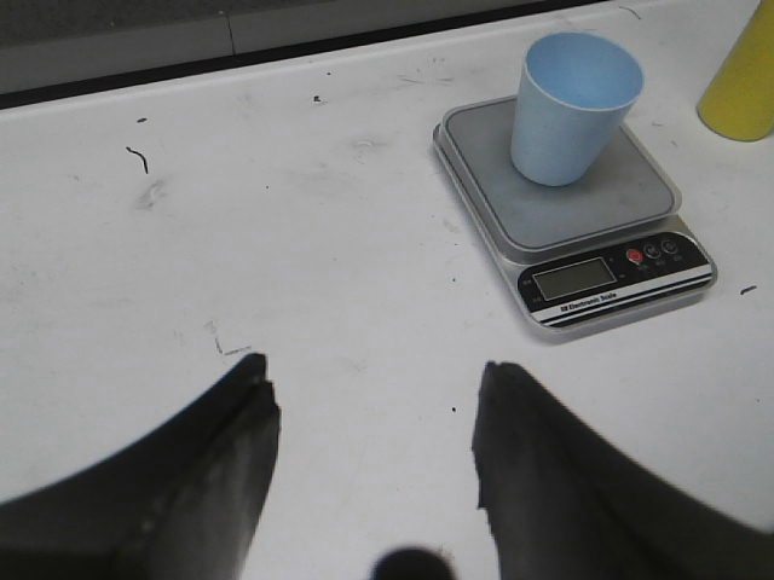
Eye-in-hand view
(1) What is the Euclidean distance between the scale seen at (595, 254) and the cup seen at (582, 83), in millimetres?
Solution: 119
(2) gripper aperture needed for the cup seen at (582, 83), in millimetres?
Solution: 68
